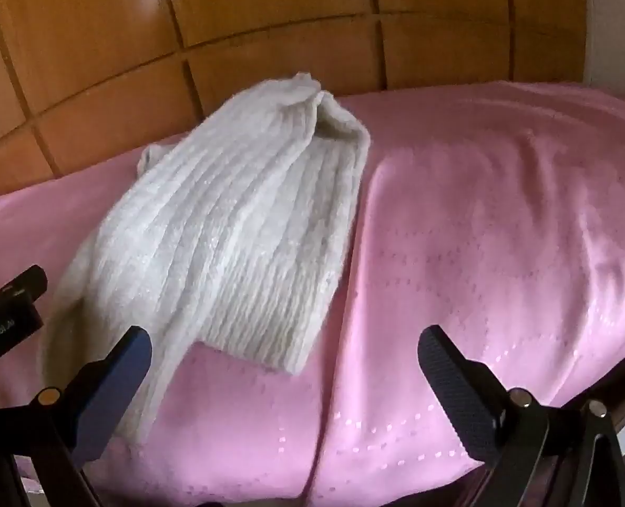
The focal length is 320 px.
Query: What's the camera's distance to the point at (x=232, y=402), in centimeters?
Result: Approx. 18.2 cm
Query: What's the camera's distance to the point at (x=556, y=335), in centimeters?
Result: Approx. 17.8 cm
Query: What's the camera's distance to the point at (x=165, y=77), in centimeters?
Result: Approx. 50.2 cm
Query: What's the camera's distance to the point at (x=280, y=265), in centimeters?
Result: Approx. 23.2 cm
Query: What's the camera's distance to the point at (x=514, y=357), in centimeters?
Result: Approx. 17.9 cm
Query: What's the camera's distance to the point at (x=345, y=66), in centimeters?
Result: Approx. 56.5 cm
